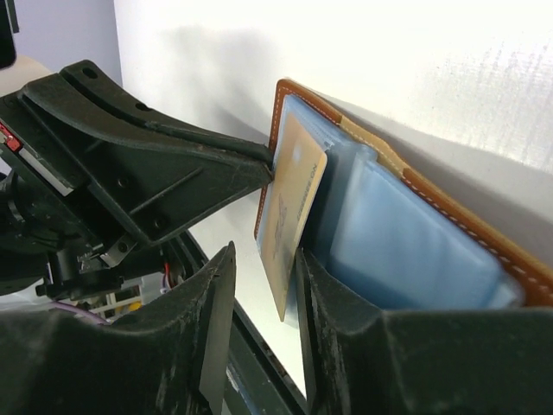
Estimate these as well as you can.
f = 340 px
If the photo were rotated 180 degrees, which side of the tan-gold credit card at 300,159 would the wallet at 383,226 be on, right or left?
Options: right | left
left
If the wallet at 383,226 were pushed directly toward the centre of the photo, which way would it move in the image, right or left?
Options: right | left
left
